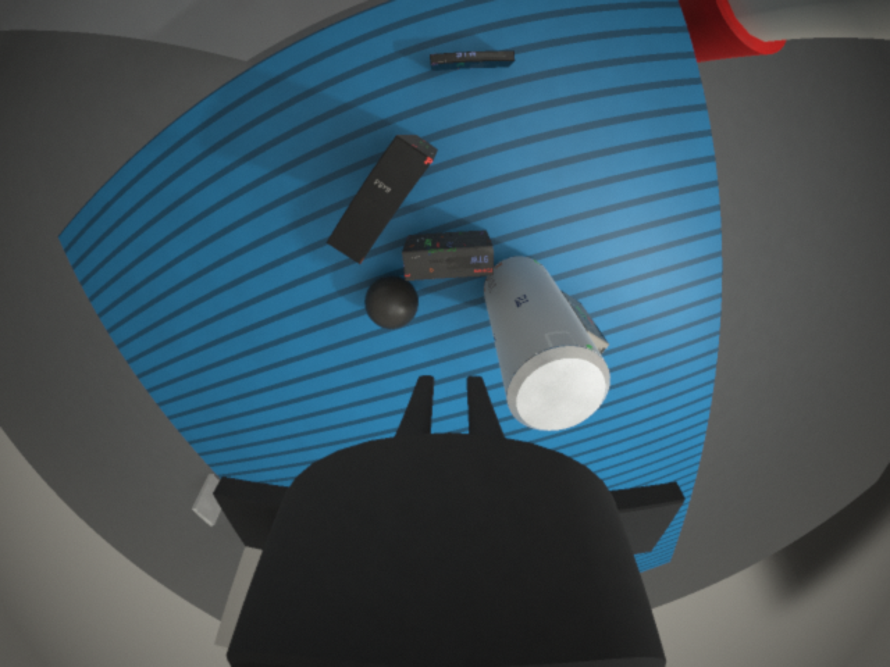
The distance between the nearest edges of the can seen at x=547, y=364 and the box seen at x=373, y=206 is 8 centimetres.
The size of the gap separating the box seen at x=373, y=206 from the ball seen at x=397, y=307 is 4 centimetres.
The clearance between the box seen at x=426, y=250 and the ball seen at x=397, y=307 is 1 centimetre.
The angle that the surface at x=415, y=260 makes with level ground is 0°.
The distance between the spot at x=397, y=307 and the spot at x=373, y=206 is 11 centimetres.
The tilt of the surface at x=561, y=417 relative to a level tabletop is 0°.
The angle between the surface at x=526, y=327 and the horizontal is 90°.
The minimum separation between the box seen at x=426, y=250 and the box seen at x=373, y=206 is 2 centimetres.
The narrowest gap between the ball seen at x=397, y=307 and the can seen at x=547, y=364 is 5 centimetres.
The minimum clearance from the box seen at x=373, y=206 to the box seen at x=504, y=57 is 5 centimetres.
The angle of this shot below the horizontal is 60°.
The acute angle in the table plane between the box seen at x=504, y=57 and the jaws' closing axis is 5°.
